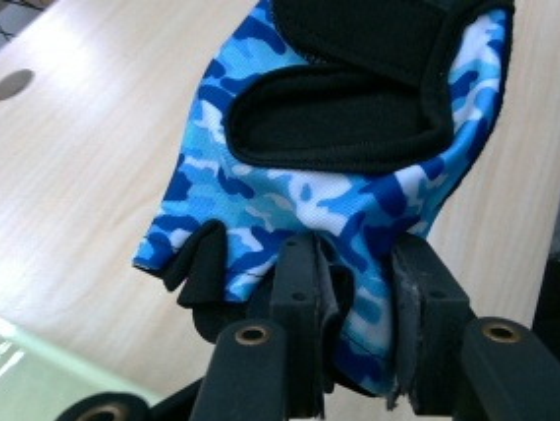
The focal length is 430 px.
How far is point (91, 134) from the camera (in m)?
0.357
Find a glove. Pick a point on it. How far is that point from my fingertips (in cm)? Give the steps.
Where the fingertips would meet: pixel (352, 264), depth ≈ 11.4 cm
Glove: pixel (340, 122), depth ≈ 9.4 cm
Ahead = object depth − fingertip depth = 9.4 − 11.4 = -2.0 cm
Right of the fingertips ≈ -0.4 cm
Down from the fingertips ≈ -3.2 cm
Straight-line distance = √(ahead² + right² + down²) = √((-2.0)² + (-0.4)² + (-3.2)²) = 3.8 cm
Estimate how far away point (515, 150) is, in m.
0.253
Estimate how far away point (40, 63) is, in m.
0.444
